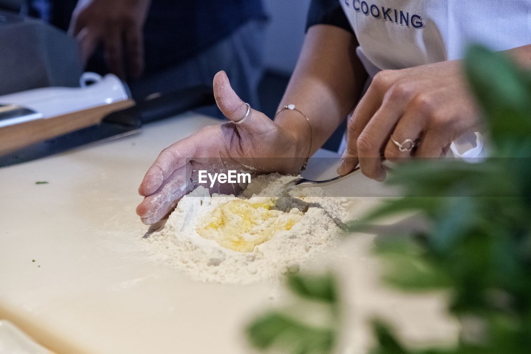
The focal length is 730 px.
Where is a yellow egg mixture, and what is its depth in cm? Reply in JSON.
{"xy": [245, 223], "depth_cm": 58.8}
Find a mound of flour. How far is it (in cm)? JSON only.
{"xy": [263, 255], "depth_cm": 55.4}
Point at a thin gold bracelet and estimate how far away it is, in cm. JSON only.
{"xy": [309, 125], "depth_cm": 75.1}
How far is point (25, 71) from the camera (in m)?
0.89
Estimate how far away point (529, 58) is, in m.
0.58
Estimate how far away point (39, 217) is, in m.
0.64
